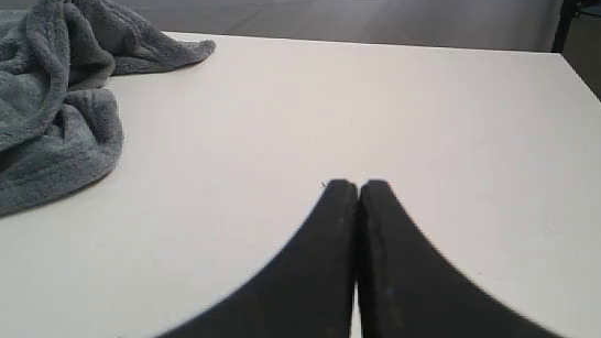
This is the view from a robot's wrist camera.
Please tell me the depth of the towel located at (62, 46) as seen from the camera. Seen from the camera, the towel lies at a depth of 16.4 in.
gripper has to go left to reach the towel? yep
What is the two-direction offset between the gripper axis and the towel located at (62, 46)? To line the gripper up with the towel located at (62, 46) in its own frame, it should move 8.6 in to the left and 1.4 in down.
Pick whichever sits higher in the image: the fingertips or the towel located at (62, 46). In the image, the towel located at (62, 46) appears higher than the fingertips.
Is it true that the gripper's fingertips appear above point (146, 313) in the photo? Yep.
